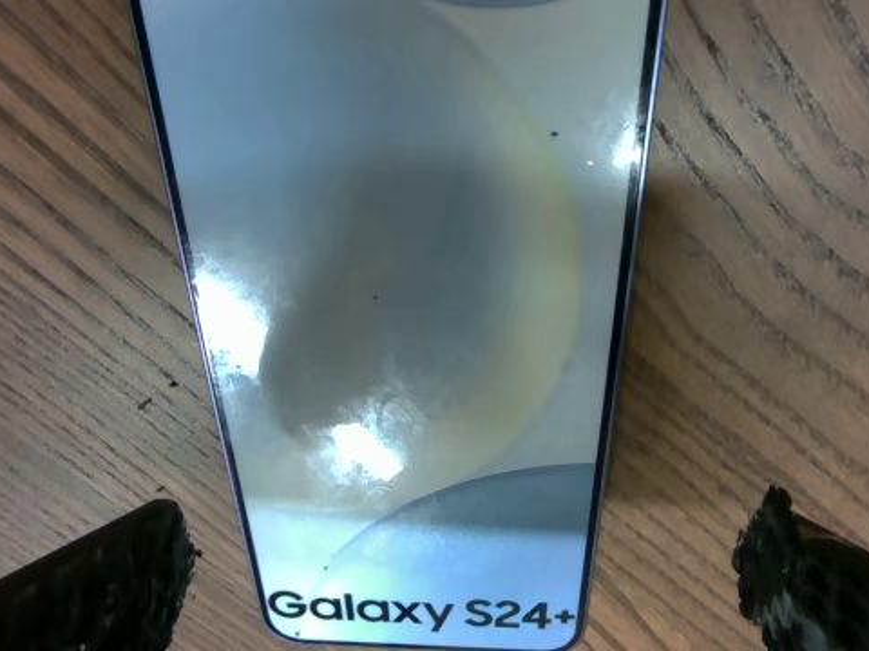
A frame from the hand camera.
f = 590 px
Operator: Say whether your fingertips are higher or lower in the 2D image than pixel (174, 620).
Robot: Higher.
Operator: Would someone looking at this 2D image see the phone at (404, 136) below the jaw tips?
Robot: No.
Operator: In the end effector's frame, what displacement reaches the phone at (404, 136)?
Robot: Left: 1.0 cm, then up: 5.9 cm, then forward: 2.1 cm.
